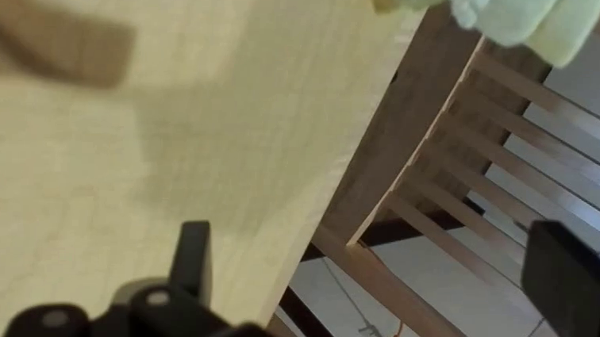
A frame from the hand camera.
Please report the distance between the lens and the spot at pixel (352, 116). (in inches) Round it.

12 in

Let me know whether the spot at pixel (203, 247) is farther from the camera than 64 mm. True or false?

true

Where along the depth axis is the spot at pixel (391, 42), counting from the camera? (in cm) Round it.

29 cm

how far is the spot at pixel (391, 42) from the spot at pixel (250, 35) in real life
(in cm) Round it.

9 cm

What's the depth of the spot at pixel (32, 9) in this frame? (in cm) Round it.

17 cm

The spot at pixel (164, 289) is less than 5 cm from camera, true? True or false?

false

